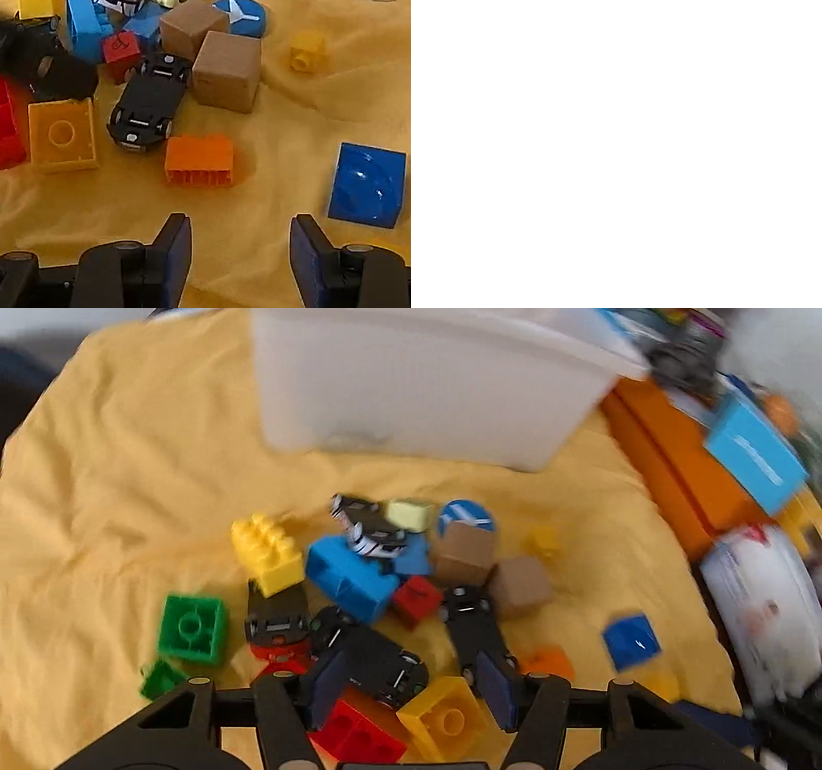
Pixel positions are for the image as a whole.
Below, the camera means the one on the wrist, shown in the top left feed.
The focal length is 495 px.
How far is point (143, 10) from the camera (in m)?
0.289
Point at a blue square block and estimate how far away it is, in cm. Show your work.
Location: (369, 186)
Endpoints: (362, 224), (376, 147)
Size in pixels = √((376 - 362)² + (224 - 147)²) = 78 px
Actual size ≈ 3.5 cm
Distance from the camera = focal length × actual size / size in pixels = 495 × 3.5 / 78 = 22.2 cm
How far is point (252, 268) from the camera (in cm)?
19.6
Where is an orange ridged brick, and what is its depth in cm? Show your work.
Location: (198, 162)
Endpoints: (164, 160), (234, 160)
Size in pixels = 234 - 164 = 70 px
Actual size ≈ 3.1 cm
Distance from the camera = focal length × actual size / size in pixels = 495 × 3.1 / 70 = 21.9 cm
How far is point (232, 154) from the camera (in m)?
0.223
